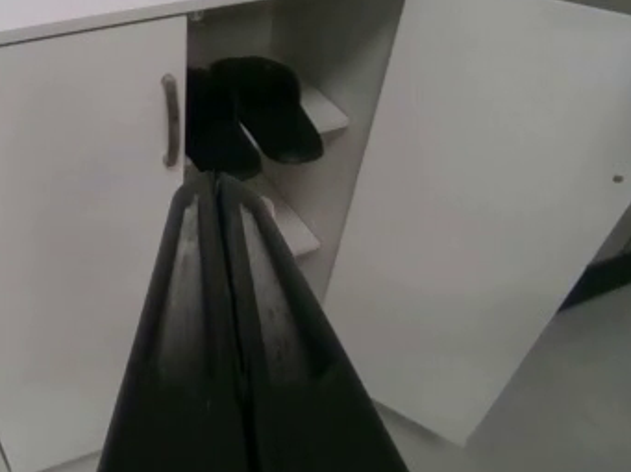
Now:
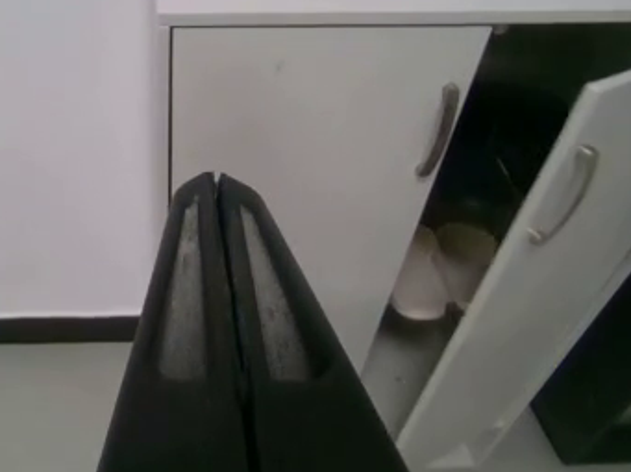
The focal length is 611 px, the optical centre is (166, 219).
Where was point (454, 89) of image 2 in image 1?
[171, 79]
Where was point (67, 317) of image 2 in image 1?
out of view
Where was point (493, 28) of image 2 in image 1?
[188, 16]
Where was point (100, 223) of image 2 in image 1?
out of view
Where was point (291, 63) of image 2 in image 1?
out of view
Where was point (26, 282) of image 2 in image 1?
out of view
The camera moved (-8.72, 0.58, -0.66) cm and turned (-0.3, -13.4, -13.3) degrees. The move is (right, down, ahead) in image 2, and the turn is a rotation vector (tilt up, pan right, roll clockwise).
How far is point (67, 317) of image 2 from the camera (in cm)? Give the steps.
In image 1: out of view, so can't triangulate
Depth by eye ≈ 109.9 cm
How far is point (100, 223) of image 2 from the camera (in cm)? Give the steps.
In image 1: out of view, so can't triangulate
Depth by eye ≈ 95.7 cm
